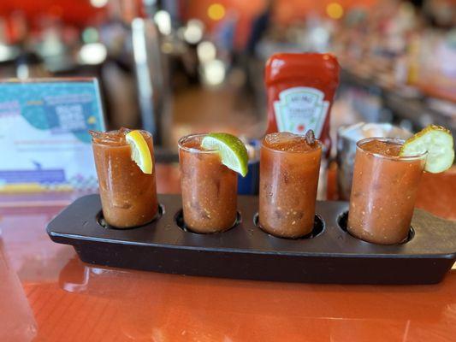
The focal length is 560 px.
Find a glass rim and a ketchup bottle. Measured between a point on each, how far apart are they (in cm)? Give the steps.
Glass rim: at (388, 157), depth ≈ 44.9 cm
Ketchup bottle: at (301, 93), depth ≈ 57.9 cm
Difference across the image ≈ 8.7 cm
Depth difference = 57.9 - 44.9 = 13.0 cm
Straight-line distance = √(difference across the image² + depth difference²) = √(8.7² + 13.0²) = 15.6 cm
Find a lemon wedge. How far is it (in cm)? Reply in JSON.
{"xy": [139, 151], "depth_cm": 46.8}
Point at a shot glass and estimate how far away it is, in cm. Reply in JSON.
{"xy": [383, 192], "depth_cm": 46.0}
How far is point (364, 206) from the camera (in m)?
0.47
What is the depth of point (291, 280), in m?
0.48
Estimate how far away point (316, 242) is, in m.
0.48
